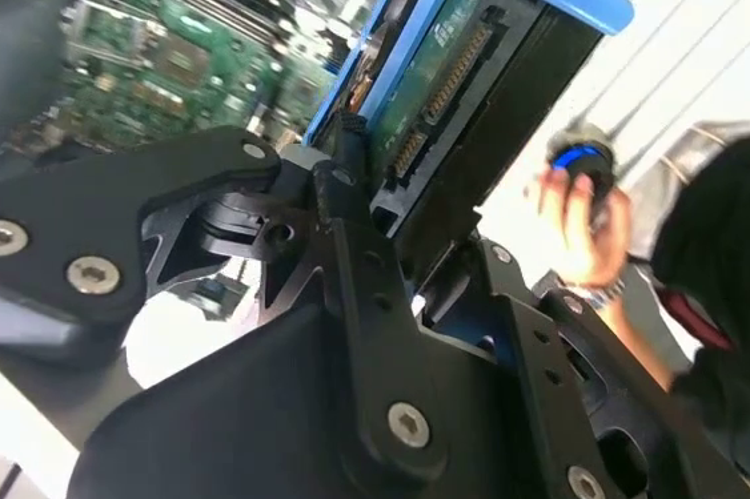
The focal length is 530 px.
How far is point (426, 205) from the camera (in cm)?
12.3
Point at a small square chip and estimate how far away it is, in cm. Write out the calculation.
Location: (181, 63)
Edge pixels: (161, 51), (205, 73)
Size in the image = √((205 − 161)² + (73 − 51)²) = 49 px
Actual size ≈ 4.2 cm
Distance from the camera = focal length × actual size ÷ size in the image = 530 × 4.2 ÷ 49 = 45.4 cm
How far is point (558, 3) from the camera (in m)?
0.096
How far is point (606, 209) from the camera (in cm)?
50.8
